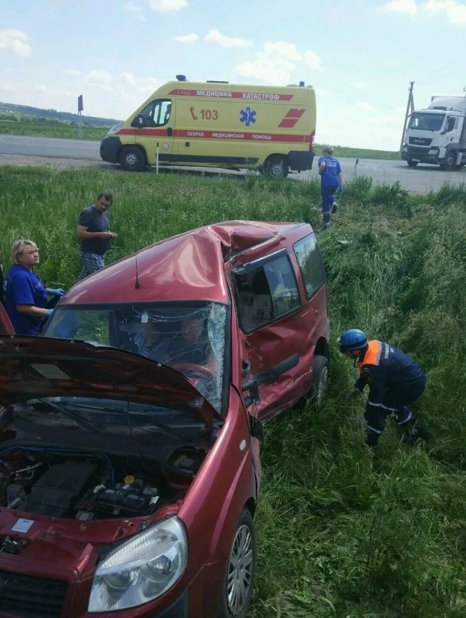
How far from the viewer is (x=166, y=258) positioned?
4.47 metres

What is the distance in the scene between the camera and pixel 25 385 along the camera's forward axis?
333 cm

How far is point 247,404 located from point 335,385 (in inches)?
107

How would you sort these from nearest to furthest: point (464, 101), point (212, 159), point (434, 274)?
1. point (434, 274)
2. point (212, 159)
3. point (464, 101)

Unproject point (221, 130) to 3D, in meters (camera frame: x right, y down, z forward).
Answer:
(-0.36, -5.41, 16.36)

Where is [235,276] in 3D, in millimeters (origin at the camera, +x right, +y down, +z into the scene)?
(21, -273, 4539)

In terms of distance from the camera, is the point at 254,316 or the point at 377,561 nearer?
the point at 377,561

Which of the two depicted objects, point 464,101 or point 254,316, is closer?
point 254,316

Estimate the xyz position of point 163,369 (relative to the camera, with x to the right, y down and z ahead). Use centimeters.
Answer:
(-36, 32, 283)

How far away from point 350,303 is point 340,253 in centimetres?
137

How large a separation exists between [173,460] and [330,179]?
8.84 metres

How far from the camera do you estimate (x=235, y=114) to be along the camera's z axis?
640 inches

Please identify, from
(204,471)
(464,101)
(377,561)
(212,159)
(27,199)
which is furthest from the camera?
(464,101)

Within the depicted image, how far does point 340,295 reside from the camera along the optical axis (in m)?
8.64

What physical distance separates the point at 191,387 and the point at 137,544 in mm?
807

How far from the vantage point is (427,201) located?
12.4 metres

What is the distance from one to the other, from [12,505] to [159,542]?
0.92 meters

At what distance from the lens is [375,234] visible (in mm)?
10148

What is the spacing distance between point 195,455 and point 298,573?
118cm

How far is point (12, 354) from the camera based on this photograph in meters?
3.10

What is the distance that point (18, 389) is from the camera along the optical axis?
3369 mm

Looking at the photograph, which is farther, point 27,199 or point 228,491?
point 27,199

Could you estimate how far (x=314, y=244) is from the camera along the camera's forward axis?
6133mm
